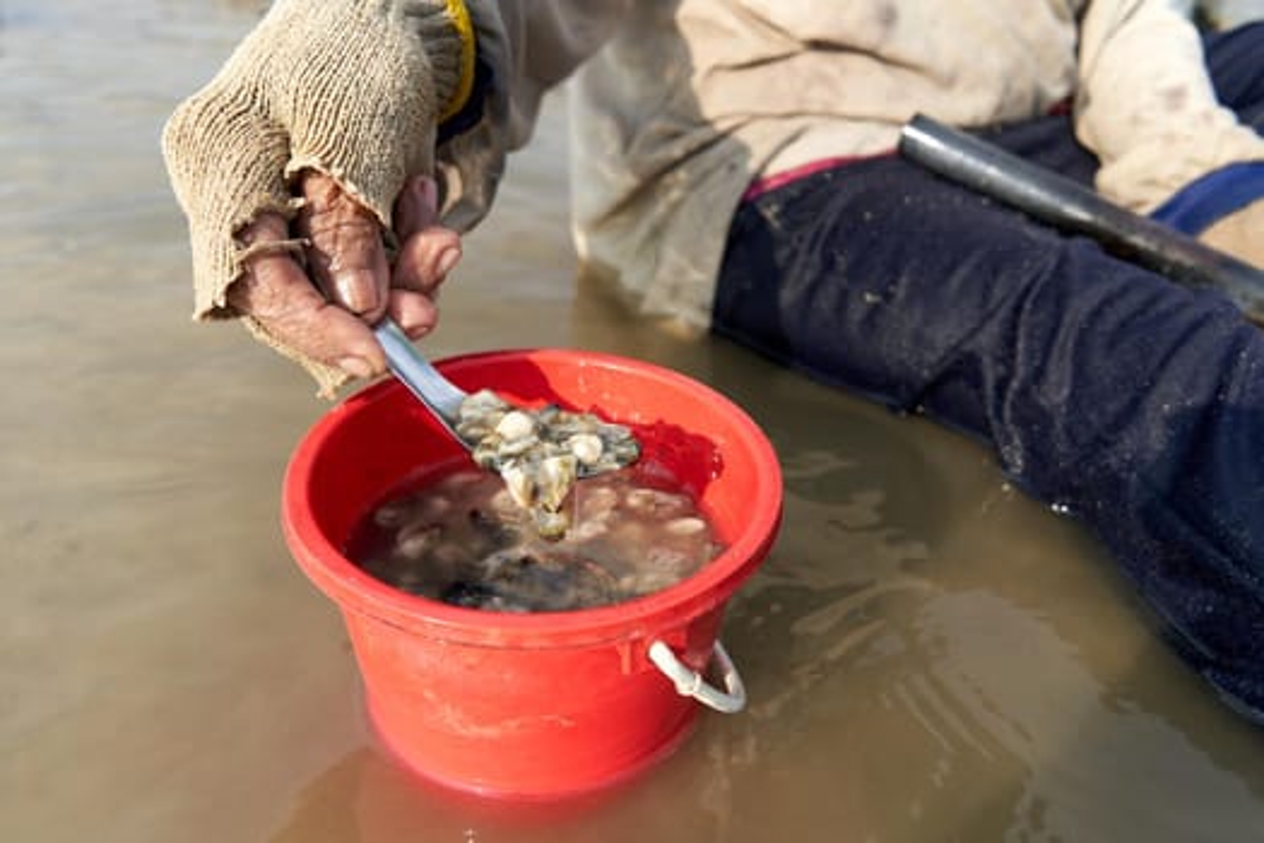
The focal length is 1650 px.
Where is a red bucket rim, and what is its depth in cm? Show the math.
Location: (533, 625)
Edges: (287, 538), (778, 523)
Size in pixels = √((778 - 287)² + (538 - 523)²) = 491 px
True size ≈ 15.6 cm
Depth = focal length × true size / size in pixels = 1650 × 15.6 / 491 = 52.4 cm
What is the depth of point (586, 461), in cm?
59.5
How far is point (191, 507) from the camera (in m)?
0.695
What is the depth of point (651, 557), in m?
0.614
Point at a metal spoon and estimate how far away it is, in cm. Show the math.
Location: (456, 396)
Edges: (374, 331), (622, 466)
Size in pixels = √((622 - 374)² + (466 - 331)²) = 282 px
True size ≈ 10.3 cm
Depth = focal length × true size / size in pixels = 1650 × 10.3 / 282 = 60.3 cm
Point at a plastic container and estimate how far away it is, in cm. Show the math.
Location: (542, 658)
Edges: (350, 629), (774, 533)
Size in pixels = √((774 - 350)² + (629 - 533)²) = 435 px
True size ≈ 14.8 cm
Depth = focal length × true size / size in pixels = 1650 × 14.8 / 435 = 56.1 cm
